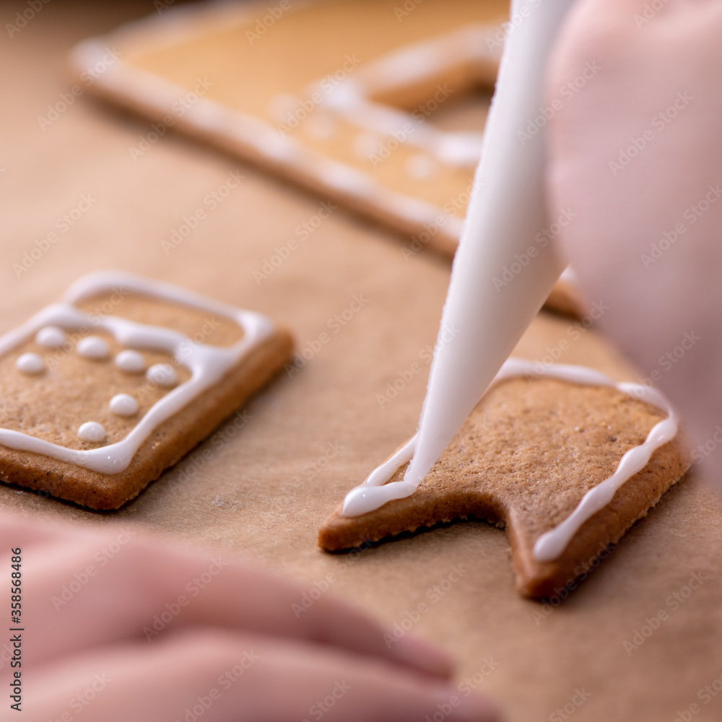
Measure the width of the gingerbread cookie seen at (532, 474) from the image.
Approximately 1.4 inches.

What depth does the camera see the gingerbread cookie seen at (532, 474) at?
Approximately 9.0 inches.

